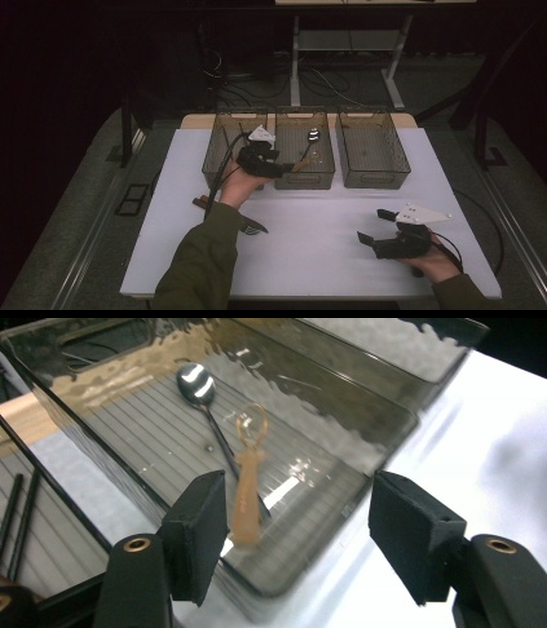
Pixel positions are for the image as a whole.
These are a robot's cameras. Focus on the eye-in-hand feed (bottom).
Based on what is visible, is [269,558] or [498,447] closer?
[269,558]

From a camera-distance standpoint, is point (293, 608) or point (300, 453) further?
point (300, 453)

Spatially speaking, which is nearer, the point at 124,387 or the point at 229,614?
the point at 229,614

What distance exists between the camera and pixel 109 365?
0.266 m

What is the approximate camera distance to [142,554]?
64 mm

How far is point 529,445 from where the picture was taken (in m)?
0.290

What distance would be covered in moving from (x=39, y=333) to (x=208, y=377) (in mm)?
131

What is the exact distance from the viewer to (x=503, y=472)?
0.868 feet

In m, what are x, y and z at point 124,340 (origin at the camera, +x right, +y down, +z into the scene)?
(-0.143, -0.127, 0.265)

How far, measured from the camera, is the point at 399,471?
0.255m

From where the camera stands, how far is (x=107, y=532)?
0.639 ft

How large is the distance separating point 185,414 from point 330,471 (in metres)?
0.151

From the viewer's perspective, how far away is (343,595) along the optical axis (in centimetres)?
18.6

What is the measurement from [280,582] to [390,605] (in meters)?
0.074

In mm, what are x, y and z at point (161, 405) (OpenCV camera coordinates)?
(-112, -68, 279)

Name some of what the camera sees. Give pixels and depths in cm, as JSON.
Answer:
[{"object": "tan wooden spoon", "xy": [245, 498], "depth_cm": 21.6}, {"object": "metal spoon", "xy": [196, 382], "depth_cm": 26.7}]

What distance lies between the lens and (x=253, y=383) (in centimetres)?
28.6

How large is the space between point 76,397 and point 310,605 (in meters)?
0.268
